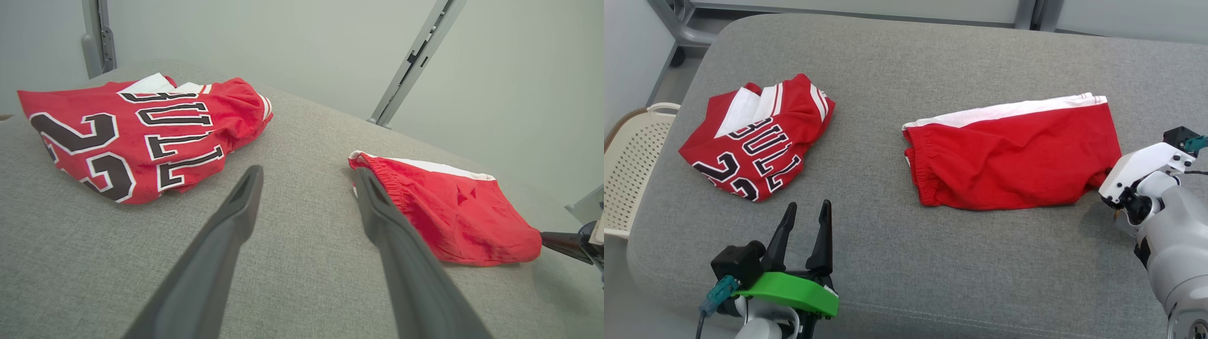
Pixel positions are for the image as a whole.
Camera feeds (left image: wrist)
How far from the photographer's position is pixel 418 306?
55 millimetres

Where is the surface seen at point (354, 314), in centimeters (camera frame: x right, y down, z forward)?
(4.5, 12.9, 19.1)

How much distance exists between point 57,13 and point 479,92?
1.263m

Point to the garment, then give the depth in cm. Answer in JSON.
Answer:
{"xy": [448, 216], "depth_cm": 23.6}

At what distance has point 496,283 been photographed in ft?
0.838

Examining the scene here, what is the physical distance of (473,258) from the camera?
252 mm

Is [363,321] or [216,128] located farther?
[216,128]

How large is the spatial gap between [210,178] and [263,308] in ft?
0.430

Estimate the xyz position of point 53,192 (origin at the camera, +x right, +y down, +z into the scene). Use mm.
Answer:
(-206, 25, 180)

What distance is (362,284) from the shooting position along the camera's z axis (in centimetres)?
20.9

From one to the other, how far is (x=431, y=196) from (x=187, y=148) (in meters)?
0.251

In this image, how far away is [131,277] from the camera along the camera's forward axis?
0.526 ft

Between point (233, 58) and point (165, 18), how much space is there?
24.1cm

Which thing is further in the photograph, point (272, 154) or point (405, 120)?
point (405, 120)

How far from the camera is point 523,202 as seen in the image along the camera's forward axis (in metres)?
0.447

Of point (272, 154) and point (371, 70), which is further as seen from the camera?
point (371, 70)

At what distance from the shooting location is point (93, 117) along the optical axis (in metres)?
0.186

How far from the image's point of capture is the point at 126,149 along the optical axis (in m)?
0.183
